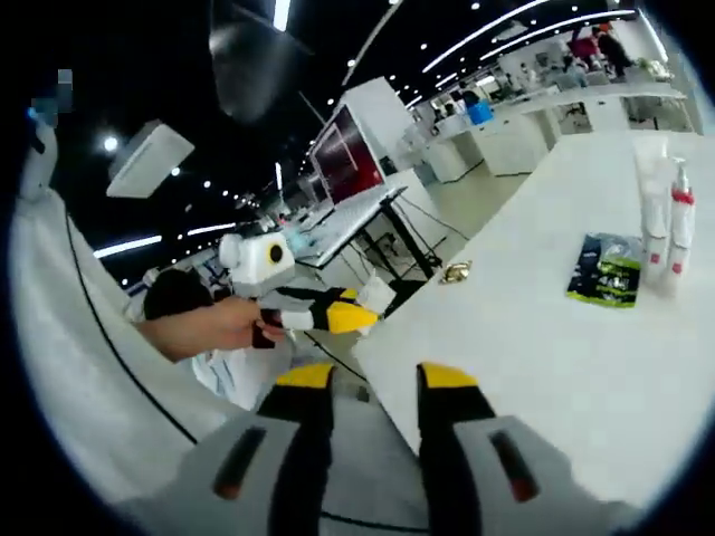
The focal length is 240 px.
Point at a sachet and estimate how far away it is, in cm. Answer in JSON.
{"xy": [375, 295], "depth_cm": 21.9}
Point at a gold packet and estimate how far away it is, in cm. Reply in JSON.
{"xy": [453, 271], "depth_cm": 46.2}
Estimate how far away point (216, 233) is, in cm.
487.3
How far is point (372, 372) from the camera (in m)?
0.362
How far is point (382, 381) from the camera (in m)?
0.334
